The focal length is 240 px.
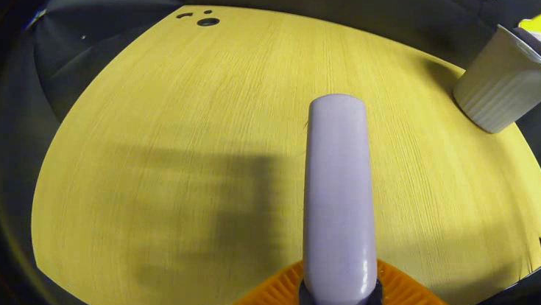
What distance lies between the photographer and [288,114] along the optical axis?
326mm

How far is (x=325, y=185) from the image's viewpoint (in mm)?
114

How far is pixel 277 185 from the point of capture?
0.261 metres

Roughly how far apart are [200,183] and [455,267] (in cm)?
34.0

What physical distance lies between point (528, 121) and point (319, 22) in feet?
2.461

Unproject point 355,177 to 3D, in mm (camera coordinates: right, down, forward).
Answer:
(43, 15, 112)

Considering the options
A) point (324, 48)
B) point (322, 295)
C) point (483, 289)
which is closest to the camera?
point (322, 295)

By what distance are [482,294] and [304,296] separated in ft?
1.036

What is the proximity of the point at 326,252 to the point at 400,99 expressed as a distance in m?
0.398

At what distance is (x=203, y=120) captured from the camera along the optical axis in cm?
30.5

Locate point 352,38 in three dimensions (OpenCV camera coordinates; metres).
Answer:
(0.190, -0.338, 0.517)

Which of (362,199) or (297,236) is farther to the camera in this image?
(297,236)

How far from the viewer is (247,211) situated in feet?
0.784

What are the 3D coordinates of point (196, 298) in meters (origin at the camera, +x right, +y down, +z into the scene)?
(-0.085, 0.154, 0.180)

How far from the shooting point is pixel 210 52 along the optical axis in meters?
0.402

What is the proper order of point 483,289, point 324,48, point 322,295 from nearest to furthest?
point 322,295, point 483,289, point 324,48

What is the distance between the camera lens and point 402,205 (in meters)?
0.254

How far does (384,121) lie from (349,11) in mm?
416

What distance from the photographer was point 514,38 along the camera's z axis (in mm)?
208

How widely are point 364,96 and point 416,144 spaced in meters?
0.130

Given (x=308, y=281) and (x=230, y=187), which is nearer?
(x=308, y=281)

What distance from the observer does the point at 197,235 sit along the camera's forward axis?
0.219 meters

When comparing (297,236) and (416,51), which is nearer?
(297,236)
